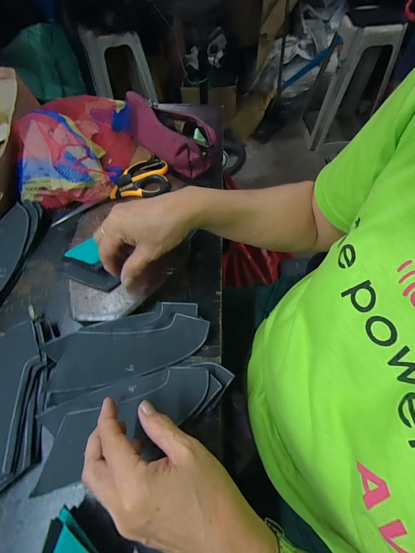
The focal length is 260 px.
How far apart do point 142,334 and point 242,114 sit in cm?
168.3

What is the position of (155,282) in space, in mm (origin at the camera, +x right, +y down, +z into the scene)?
(-69, 9, 345)

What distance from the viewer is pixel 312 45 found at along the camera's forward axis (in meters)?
1.378

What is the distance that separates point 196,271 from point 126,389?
0.177 metres

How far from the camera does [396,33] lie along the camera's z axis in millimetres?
1038

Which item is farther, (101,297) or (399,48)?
(399,48)

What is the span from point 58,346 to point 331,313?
0.294 metres

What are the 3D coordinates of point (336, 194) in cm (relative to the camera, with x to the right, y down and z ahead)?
(13.3, -8.4, 26.2)

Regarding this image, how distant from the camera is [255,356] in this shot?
0.361 metres

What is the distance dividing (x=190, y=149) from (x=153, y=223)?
224 millimetres

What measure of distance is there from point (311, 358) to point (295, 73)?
182.8 cm

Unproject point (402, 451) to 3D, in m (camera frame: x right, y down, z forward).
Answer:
(0.118, 0.106, 0.155)

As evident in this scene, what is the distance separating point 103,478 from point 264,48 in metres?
1.920

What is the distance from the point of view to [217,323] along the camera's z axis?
0.333 metres

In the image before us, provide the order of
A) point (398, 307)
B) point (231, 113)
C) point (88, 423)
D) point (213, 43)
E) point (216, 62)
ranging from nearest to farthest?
point (398, 307) → point (88, 423) → point (213, 43) → point (216, 62) → point (231, 113)

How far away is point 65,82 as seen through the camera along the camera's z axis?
5.067ft

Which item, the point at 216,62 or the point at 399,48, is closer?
the point at 399,48

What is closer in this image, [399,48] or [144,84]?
[399,48]

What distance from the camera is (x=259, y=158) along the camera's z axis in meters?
1.532

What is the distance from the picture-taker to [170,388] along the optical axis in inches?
11.33

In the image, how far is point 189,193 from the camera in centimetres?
27.9

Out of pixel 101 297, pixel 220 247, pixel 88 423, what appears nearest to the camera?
pixel 88 423

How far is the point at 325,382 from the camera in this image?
0.211 metres
